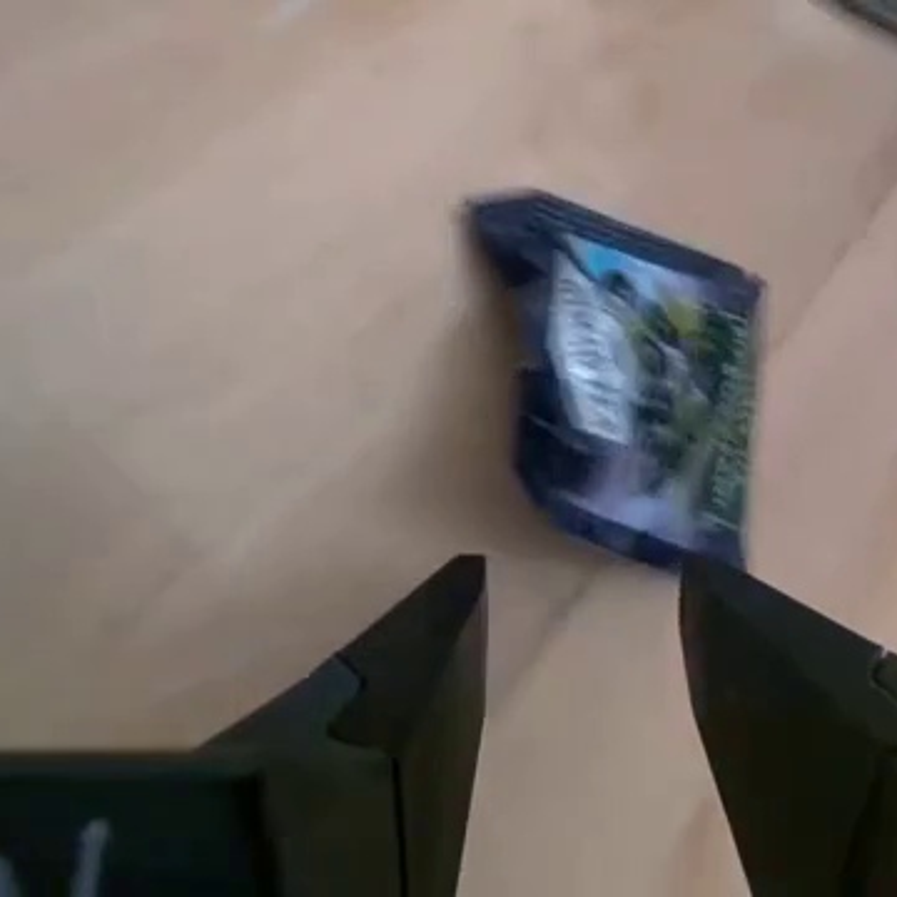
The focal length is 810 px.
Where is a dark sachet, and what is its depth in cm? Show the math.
Position in the image: (639, 310)
Edge pixels: (597, 542), (617, 222)
Span in pixels = √((617 − 597)² + (542 − 222)²) = 321 px
Real span ≈ 5.4 cm
Distance from the camera = focal length × real span ÷ span in pixels = 810 × 5.4 ÷ 321 = 13.6 cm
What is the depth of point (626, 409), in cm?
12.9
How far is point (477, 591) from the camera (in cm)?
9.3
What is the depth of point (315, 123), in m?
0.12
